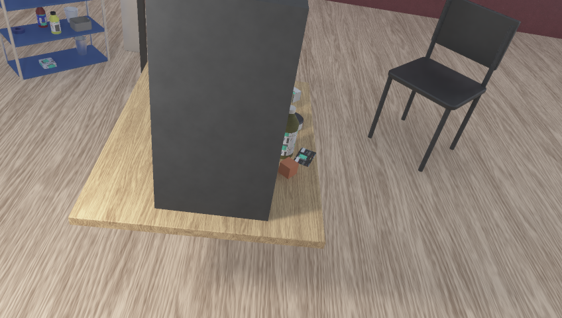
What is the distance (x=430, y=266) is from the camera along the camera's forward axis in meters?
2.011

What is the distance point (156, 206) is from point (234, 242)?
2.739ft

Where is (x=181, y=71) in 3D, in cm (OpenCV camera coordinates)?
(-20.5, -18.2, 90.7)

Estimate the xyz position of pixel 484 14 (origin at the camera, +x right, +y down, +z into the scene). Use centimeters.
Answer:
(110.3, -78.3, 236.7)

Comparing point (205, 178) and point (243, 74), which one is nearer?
point (243, 74)

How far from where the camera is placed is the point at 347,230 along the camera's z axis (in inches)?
83.04

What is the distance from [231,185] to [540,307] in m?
1.620

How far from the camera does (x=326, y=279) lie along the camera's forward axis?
6.124 ft

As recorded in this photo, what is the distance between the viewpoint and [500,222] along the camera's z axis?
2.316 m

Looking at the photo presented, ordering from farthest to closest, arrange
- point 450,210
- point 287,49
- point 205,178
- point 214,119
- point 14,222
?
point 450,210, point 14,222, point 205,178, point 214,119, point 287,49

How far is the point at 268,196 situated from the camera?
3.705ft

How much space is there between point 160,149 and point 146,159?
0.967 ft

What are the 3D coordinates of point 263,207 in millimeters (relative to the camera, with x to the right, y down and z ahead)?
(-46, 127, 1154)

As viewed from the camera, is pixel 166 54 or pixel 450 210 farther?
pixel 450 210

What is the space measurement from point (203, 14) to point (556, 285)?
206.0 cm

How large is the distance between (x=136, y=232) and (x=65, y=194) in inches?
16.06

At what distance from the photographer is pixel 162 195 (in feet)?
3.718

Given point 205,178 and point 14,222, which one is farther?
point 14,222

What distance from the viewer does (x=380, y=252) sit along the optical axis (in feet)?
6.670

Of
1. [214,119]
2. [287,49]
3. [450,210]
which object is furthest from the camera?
[450,210]

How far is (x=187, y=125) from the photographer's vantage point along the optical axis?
3.257 ft

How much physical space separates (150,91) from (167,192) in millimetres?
297

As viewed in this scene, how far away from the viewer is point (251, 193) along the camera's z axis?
1.123 m
